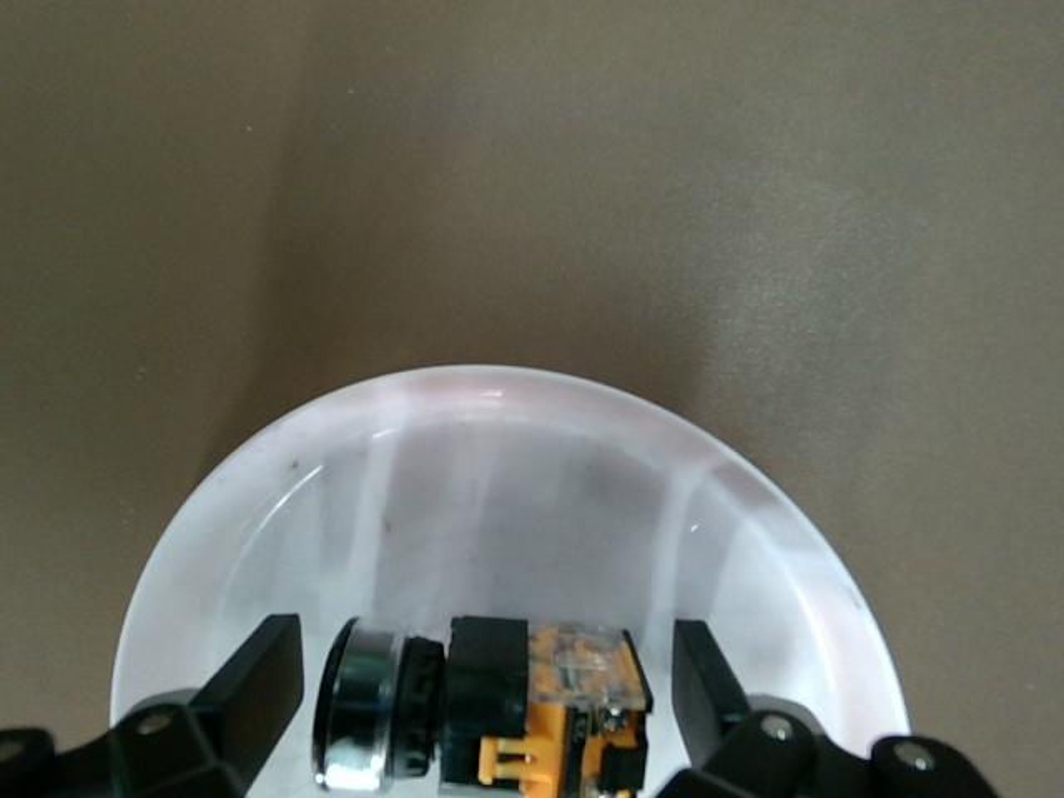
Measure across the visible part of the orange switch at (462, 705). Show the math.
Physical size ≈ 6.7 cm
Edge pixels: (320, 699), (647, 713)
Apparent size = sqrt((647 - 320)^2 + (713 - 699)^2) = 327 px
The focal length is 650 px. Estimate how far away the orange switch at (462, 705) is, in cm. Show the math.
Depth = focal length * physical size / apparent size = 650 * 6.7 / 327 = 13.3 cm
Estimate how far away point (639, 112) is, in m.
0.150
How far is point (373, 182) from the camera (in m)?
0.160
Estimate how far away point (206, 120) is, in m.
0.165
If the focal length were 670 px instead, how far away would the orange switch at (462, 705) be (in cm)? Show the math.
Depth = focal length * physical size / apparent size = 670 * 6.7 / 327 = 13.7 cm
